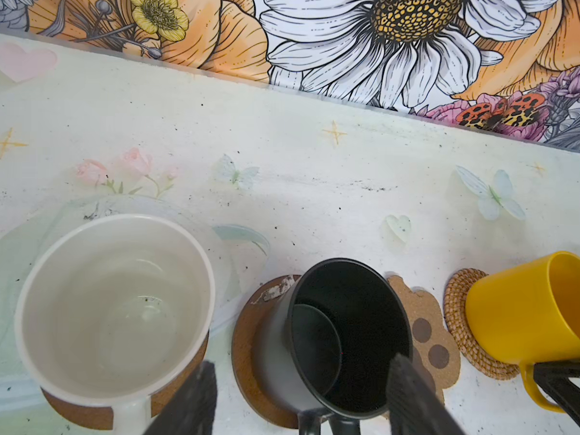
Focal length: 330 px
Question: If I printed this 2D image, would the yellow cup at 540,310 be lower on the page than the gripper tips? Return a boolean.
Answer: False.

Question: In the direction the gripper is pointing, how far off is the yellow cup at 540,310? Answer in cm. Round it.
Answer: Approximately 14 centimeters.

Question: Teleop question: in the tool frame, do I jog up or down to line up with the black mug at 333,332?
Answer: Down.

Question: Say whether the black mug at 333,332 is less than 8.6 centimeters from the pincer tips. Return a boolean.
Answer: False

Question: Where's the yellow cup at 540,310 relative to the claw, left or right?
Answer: Right.

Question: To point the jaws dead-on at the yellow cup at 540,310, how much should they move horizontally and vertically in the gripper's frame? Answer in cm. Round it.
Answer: 20 centimeters right; 11 centimeters down.

